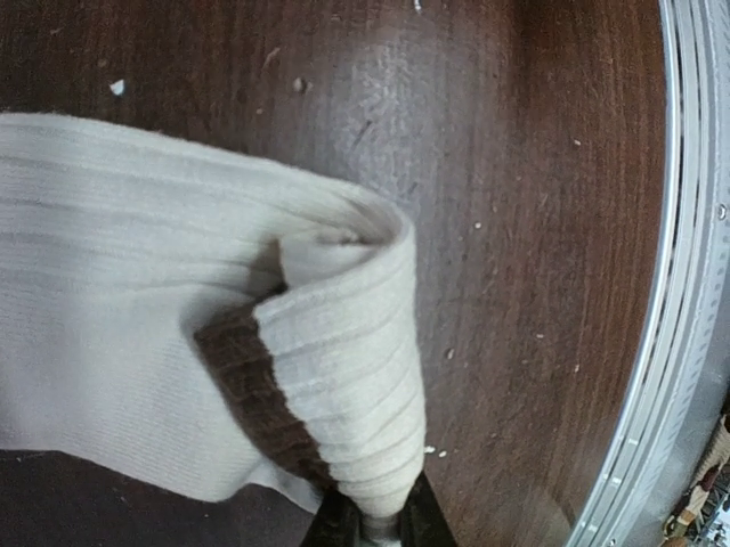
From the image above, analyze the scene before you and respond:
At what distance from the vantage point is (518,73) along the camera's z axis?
0.091 metres

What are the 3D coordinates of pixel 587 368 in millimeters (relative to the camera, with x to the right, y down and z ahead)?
(88, 34, 139)

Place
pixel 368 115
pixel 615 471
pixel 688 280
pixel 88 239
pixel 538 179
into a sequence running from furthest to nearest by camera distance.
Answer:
pixel 615 471 > pixel 688 280 > pixel 538 179 > pixel 368 115 > pixel 88 239

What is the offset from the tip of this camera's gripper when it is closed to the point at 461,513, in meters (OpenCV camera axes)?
(0.033, 0.036, 0.036)

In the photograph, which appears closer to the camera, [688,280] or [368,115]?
[368,115]

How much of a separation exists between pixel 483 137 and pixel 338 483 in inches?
3.50

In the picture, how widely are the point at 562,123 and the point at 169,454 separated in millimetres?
139

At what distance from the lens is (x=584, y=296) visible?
12.6cm

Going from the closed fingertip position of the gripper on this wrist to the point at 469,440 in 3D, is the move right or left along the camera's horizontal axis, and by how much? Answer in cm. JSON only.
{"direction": "right", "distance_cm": 3.0}

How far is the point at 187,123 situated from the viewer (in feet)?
0.208

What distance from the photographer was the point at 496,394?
0.117m

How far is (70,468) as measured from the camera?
66mm

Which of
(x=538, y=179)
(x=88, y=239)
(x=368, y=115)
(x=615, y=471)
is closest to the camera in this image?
(x=88, y=239)

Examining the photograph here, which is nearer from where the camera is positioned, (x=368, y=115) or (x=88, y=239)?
(x=88, y=239)

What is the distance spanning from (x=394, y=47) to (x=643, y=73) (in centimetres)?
12.1

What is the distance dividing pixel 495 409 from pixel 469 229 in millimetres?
62

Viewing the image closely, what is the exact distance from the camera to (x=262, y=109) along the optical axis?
6.9cm

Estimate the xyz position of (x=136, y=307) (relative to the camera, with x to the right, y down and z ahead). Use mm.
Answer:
(-46, 4, 64)

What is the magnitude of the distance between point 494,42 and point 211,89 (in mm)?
73

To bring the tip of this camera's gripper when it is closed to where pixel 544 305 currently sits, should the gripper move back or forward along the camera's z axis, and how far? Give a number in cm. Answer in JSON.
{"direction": "forward", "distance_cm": 2.3}

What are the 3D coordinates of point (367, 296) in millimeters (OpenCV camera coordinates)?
(-1, 2, 62)

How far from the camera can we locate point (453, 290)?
3.88 inches

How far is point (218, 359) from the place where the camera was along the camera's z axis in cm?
6.7

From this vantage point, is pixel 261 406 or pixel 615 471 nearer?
pixel 261 406

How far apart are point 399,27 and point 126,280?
0.080 metres

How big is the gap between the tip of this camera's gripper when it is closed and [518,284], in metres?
0.069

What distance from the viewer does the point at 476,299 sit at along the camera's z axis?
0.103 meters
